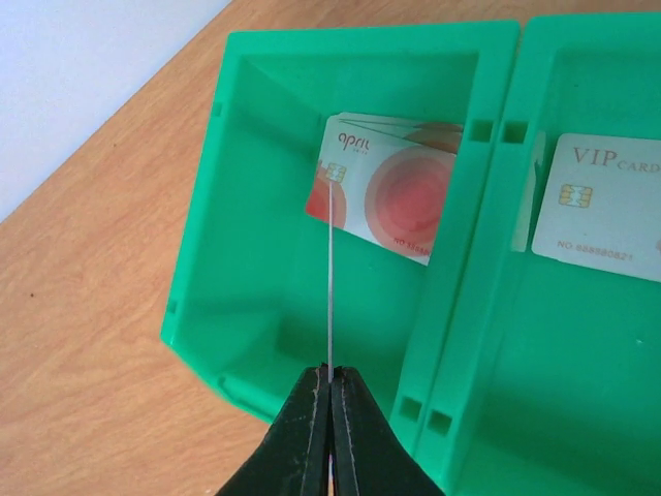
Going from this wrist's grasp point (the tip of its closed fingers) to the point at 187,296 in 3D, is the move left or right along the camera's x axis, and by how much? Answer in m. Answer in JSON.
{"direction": "left", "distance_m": 0.063}

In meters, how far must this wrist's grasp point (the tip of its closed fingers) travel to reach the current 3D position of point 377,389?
0.124

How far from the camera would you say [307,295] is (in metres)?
0.234

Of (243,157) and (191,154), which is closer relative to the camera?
(243,157)

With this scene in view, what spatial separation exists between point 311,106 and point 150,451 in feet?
0.861

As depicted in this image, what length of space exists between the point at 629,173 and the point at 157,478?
0.334m

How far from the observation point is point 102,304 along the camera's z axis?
32.9cm

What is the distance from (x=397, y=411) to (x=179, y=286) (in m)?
0.107

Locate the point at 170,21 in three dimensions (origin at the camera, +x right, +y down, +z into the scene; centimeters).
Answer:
(-11.2, -16.0, 28.8)

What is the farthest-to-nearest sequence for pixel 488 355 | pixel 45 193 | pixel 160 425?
pixel 45 193
pixel 160 425
pixel 488 355

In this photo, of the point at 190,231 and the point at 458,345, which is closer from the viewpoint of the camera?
the point at 458,345

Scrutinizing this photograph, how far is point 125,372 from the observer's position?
12.18 inches

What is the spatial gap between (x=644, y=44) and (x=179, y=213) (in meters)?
0.270

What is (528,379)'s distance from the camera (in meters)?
0.178

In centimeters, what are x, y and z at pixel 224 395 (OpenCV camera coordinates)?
(-5.2, 7.6, 20.4)

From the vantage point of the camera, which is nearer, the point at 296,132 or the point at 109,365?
the point at 296,132

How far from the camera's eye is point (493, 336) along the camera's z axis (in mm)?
141

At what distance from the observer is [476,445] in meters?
0.178

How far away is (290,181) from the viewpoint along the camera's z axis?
223mm

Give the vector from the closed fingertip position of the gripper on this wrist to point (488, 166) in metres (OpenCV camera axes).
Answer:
(0.047, -0.057, 0.026)

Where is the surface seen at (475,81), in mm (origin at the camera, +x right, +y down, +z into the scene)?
(46, -51, 125)

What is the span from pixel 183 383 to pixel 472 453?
0.637ft

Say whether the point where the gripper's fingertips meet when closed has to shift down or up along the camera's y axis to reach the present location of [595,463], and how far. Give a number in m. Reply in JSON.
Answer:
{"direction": "down", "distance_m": 0.055}

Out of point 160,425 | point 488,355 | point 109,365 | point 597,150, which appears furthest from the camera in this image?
point 109,365

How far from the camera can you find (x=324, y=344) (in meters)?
0.227

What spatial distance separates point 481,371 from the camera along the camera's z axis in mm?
133

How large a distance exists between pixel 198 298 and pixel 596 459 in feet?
0.593
